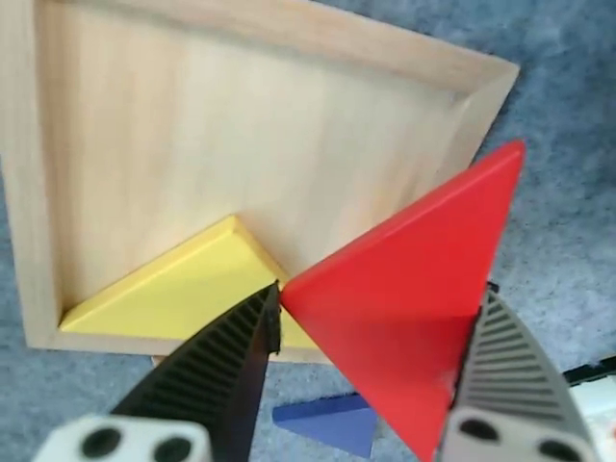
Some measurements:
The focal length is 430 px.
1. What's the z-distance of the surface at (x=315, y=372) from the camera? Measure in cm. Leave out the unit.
18.7
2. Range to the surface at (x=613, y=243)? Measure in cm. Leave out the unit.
16.5
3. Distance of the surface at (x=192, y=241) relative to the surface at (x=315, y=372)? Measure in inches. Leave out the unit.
3.5
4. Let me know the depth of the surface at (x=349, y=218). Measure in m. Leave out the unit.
0.140
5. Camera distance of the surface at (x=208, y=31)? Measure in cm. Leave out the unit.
10.2
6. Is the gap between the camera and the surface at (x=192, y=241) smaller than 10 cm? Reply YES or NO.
NO.
